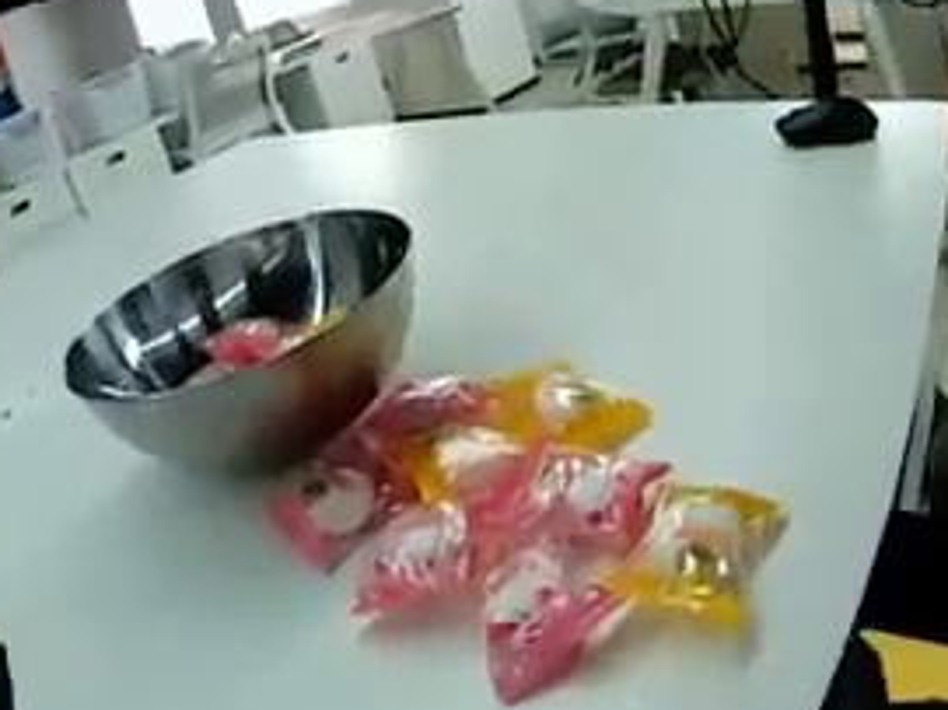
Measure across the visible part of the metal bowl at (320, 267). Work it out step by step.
True size ~ 15.6 cm
Edge pixels: (109, 425), (412, 273)
Size in pixels = sqrt((412 - 109)**2 + (425 - 273)**2) = 339 px
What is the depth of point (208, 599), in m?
0.301
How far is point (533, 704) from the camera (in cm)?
21.6
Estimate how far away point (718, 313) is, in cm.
39.3
